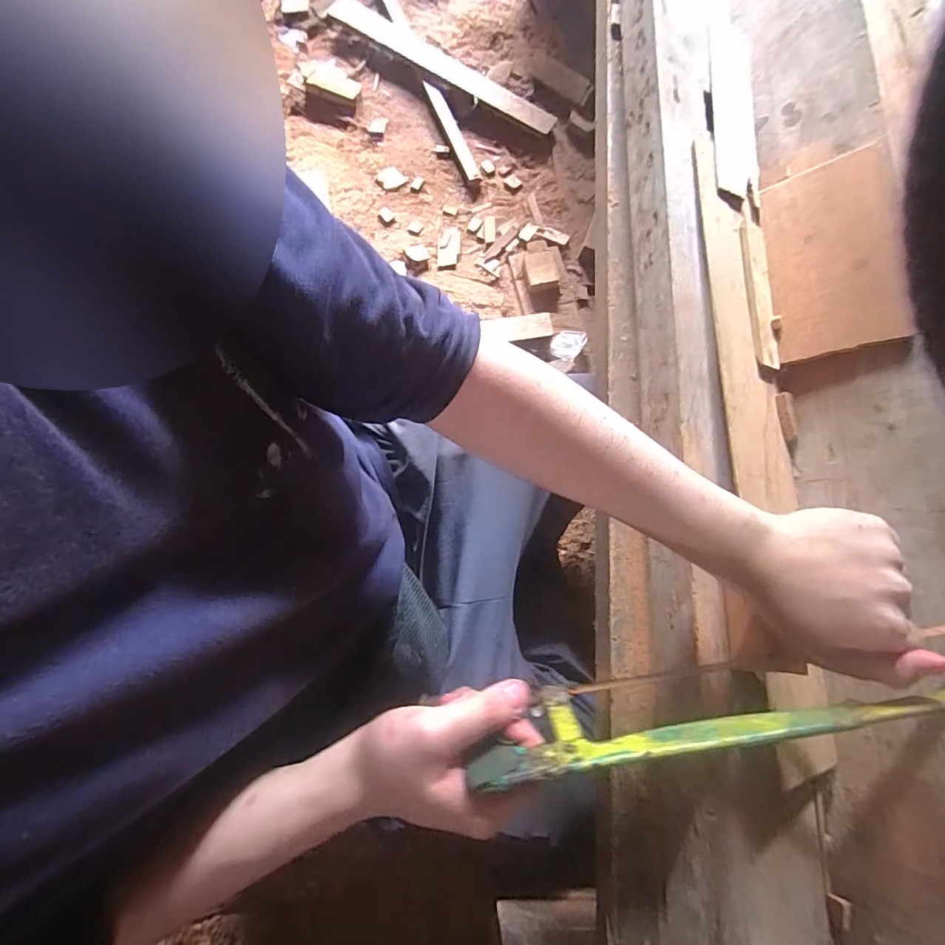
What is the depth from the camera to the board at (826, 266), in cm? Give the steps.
Edge pixels: (824, 162), (849, 350)
Actual span across the view ≈ 19.0 cm
Span in the image = √((849 − 824)² + (350 − 162)²) = 190 px
Focal length ≈ 480 px
Distance from the camera = focal length × actual span / span in the image = 480 × 19.0 / 190 = 48.0 cm
